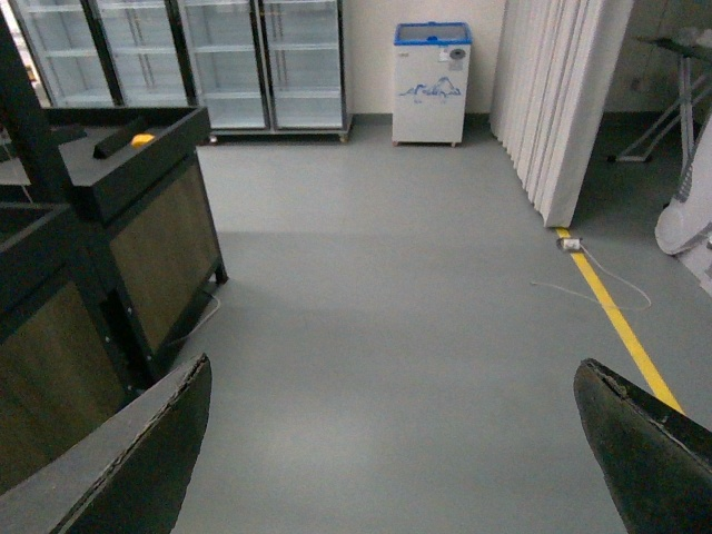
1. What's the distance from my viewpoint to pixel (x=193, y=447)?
89 millimeters
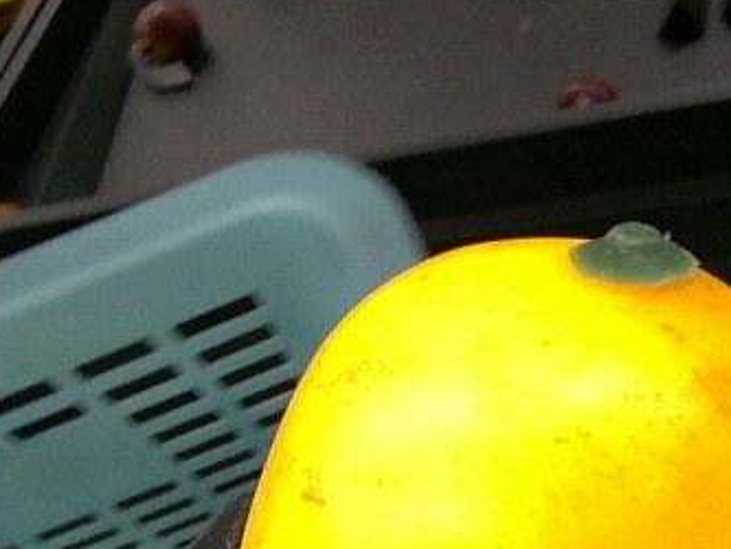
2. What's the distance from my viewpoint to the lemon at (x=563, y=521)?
59 millimeters
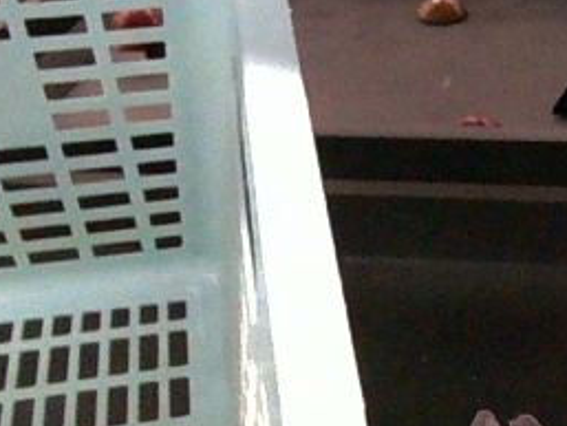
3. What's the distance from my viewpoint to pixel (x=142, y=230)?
446 millimeters
